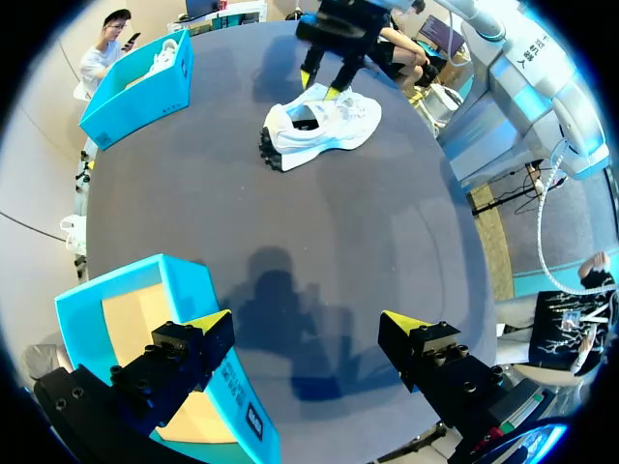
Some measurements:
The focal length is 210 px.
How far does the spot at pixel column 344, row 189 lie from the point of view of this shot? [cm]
about 37.9 cm

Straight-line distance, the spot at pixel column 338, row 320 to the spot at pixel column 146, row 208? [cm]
about 42.5 cm

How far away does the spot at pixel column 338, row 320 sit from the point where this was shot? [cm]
about 32.4 cm

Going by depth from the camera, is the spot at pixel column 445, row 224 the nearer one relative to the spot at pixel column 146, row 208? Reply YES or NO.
NO

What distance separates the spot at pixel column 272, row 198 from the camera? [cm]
about 35.4 cm

